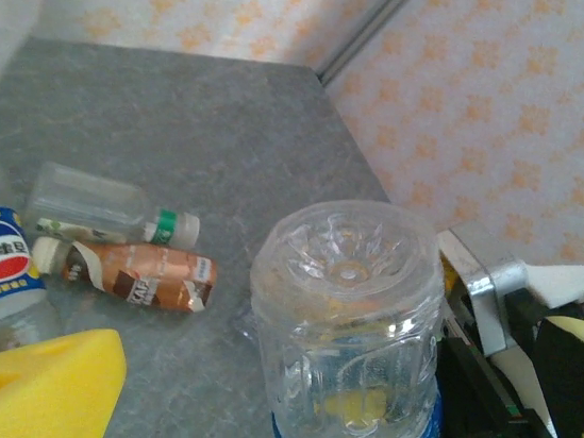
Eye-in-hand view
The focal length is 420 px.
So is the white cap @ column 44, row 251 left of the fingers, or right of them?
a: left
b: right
a
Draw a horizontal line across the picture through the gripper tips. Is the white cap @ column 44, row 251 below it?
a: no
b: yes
a
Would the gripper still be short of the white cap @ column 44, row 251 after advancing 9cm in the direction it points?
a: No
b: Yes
b
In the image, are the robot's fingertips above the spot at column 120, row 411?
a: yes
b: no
a
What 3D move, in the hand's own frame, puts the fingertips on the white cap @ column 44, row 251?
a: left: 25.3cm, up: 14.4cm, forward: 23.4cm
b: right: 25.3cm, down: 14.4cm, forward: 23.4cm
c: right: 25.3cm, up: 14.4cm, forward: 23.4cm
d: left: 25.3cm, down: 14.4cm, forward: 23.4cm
d
